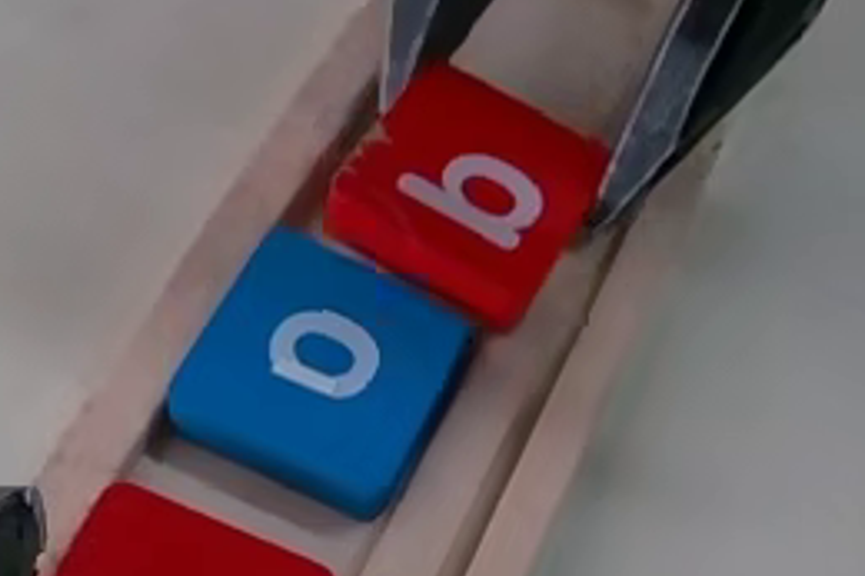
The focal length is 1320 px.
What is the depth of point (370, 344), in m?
0.169
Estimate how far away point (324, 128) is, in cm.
19.0
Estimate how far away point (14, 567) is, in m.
0.095
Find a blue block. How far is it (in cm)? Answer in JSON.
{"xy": [321, 374], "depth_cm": 16.6}
